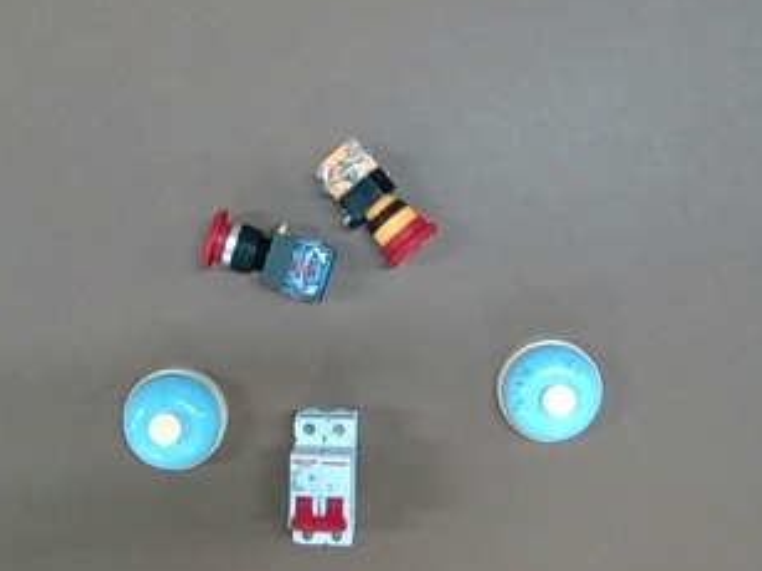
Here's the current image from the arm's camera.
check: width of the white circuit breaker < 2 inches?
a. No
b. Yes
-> b
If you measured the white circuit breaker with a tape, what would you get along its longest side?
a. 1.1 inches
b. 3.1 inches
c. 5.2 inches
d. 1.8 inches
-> b
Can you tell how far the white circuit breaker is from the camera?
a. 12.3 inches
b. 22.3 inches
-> b
